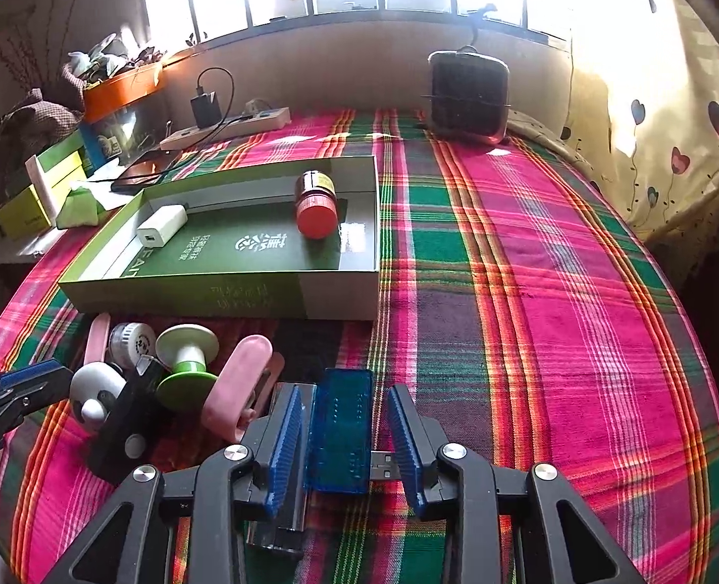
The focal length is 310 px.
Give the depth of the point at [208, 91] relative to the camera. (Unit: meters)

0.550

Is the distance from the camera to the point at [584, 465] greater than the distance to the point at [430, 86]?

no

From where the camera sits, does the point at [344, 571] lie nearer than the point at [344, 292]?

yes

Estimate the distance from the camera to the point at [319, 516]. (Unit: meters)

0.098

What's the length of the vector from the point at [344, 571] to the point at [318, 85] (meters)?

0.705

